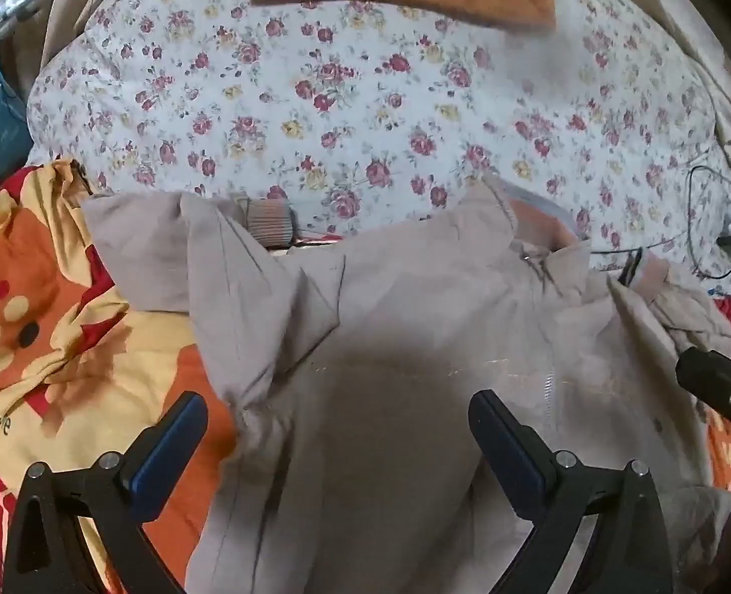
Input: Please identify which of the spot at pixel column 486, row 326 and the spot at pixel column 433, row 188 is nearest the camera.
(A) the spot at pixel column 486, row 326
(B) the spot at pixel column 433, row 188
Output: (A) the spot at pixel column 486, row 326
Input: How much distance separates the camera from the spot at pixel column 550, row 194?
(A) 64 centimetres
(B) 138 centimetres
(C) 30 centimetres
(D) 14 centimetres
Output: (C) 30 centimetres
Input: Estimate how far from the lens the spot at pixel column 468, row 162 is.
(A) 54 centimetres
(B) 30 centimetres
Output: (B) 30 centimetres
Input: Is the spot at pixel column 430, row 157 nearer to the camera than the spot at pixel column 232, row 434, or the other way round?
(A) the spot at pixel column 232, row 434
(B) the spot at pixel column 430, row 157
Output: (A) the spot at pixel column 232, row 434
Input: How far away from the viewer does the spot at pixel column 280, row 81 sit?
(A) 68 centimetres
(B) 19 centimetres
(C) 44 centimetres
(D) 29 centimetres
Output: (D) 29 centimetres
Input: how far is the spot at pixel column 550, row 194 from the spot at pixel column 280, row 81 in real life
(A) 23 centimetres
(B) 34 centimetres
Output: (B) 34 centimetres
